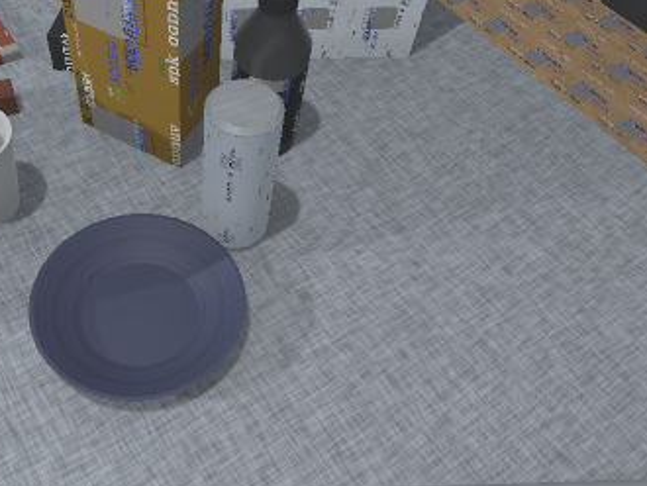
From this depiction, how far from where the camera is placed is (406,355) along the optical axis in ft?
1.656

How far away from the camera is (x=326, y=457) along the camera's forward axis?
0.450 metres

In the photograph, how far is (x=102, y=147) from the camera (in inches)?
22.52

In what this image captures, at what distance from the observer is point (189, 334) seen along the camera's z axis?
1.572 feet

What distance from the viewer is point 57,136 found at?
572 millimetres
